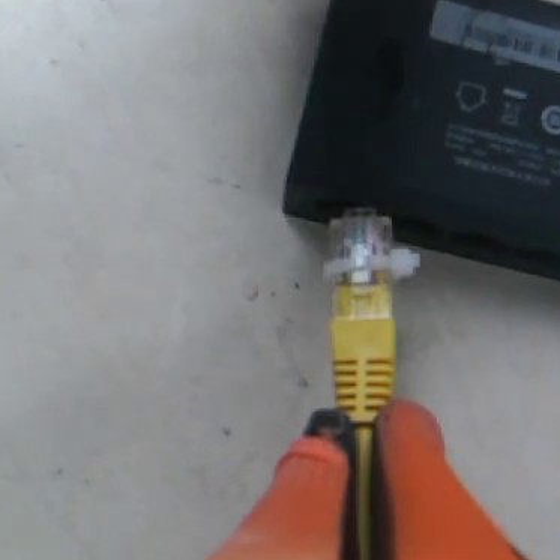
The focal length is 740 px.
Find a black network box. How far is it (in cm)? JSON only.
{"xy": [500, 116], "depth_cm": 14.7}
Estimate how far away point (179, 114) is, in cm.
16.2
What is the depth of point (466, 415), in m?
0.158
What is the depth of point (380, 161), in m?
0.142
